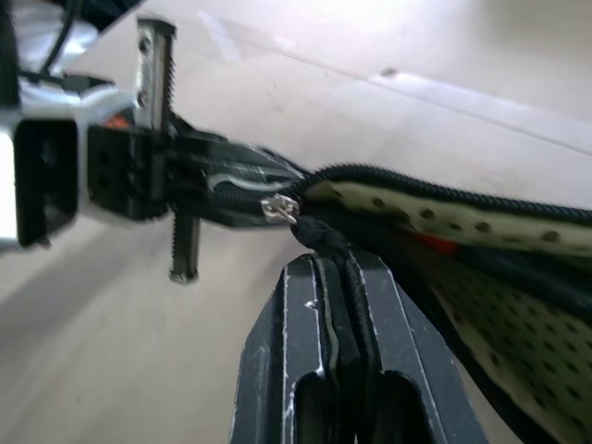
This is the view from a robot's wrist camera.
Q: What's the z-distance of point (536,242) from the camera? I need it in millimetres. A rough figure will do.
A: 81 mm
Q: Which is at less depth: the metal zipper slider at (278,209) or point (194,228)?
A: the metal zipper slider at (278,209)
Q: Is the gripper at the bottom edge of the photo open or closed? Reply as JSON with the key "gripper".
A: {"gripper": "closed"}
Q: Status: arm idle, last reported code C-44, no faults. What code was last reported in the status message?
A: C-44
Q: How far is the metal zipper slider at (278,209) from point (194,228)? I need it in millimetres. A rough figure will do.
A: 67 mm
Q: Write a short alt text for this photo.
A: Robot grippers work at a zipper on a bag with a dotted, pale lining above a light surface.
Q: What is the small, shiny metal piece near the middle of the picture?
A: It looks like the slider of a zipper.
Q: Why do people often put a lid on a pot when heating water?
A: A lid keeps the heat in, so the water boils sooner.
